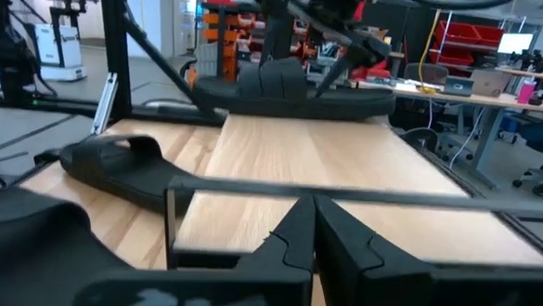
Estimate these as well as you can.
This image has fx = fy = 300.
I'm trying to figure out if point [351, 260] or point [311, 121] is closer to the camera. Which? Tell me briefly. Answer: Looks like point [351, 260].
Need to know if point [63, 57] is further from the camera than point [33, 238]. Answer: Yes
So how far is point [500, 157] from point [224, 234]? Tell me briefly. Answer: Best guess: 379.9cm.
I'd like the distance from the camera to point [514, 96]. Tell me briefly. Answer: 233.7cm from the camera.
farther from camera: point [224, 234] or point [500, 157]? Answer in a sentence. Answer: Point [500, 157] is further away.
